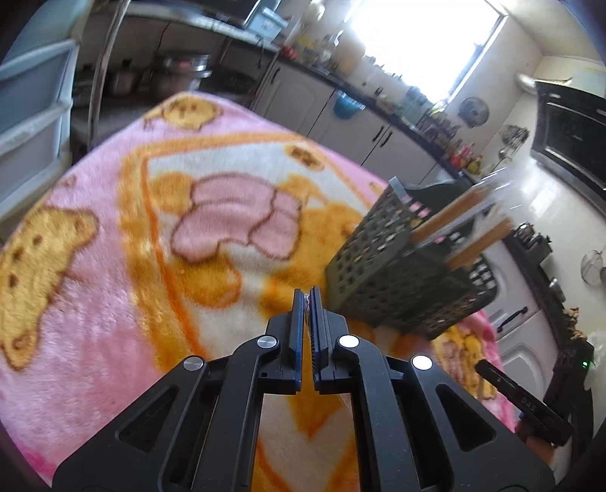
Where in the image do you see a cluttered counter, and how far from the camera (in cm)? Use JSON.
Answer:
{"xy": [383, 98], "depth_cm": 144.5}

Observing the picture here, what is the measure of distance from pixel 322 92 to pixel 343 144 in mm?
368

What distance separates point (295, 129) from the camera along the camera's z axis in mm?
1395

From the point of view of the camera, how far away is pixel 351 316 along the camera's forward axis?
223 millimetres

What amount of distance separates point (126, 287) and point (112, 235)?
0.053m

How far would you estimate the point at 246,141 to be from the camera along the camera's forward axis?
37.6 cm

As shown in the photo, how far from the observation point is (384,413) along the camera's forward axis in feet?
0.146

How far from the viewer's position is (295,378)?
0.210 ft

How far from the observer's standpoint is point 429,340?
26.2 cm

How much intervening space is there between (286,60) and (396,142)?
870mm

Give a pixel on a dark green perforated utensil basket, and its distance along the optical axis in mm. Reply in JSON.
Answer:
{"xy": [394, 265], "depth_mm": 168}

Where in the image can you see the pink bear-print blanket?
(94, 273)

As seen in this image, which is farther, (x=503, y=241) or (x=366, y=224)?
(x=503, y=241)

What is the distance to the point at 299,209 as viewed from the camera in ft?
1.012

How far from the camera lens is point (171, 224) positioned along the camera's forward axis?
19.3cm

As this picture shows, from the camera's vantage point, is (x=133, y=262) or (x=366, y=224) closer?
(x=133, y=262)

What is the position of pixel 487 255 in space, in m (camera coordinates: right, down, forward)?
(0.710, 0.041, 0.694)

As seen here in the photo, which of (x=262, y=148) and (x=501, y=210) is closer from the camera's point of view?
(x=501, y=210)

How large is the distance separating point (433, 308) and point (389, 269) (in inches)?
3.73

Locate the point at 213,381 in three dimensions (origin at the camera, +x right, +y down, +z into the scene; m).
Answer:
(-0.028, 0.043, 0.061)
